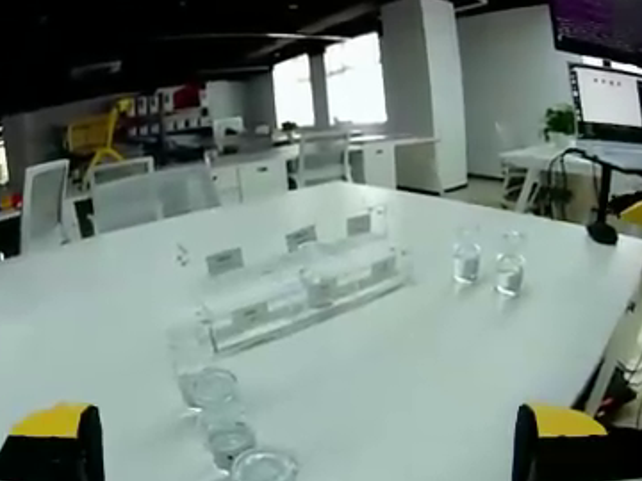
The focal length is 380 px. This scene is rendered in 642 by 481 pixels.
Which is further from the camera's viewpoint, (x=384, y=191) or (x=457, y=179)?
(x=457, y=179)

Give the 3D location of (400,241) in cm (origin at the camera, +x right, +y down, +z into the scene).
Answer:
(17.2, 0.2, 81.1)

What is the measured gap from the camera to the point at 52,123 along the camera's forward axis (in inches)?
168.25

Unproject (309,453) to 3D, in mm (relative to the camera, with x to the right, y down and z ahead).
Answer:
(-8, 185, 292)

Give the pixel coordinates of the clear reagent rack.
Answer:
(304, 293)

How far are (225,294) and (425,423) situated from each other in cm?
29.9

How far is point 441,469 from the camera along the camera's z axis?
0.259m

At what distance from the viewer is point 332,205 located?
118.4 cm

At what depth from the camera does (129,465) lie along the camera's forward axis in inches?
10.53

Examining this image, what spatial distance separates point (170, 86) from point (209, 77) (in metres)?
0.779

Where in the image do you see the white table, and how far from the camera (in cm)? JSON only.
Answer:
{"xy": [437, 399], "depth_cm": 34.3}

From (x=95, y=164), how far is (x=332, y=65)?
432.3 centimetres

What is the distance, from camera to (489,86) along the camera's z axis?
4751mm

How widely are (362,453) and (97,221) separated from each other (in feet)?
3.780

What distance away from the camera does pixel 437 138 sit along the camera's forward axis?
4.291m

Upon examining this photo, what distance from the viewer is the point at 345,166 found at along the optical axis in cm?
316.2

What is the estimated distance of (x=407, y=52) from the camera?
429.2cm

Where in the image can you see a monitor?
(610, 8)

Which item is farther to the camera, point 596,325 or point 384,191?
point 384,191

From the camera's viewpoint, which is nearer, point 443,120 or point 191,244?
point 191,244
